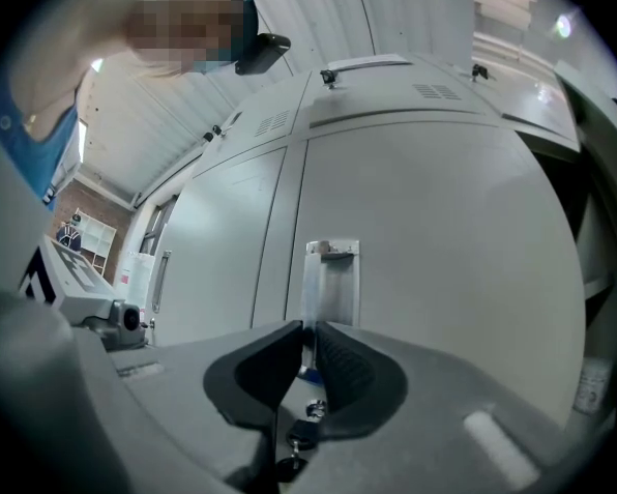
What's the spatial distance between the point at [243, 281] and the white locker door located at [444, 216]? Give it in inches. 7.1 in
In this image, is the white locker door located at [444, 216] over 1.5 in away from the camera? yes
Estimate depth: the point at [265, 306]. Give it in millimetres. 125 mm
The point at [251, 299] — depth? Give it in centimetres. 13.2 cm
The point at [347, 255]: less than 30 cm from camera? yes
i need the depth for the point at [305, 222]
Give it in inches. 5.4 in
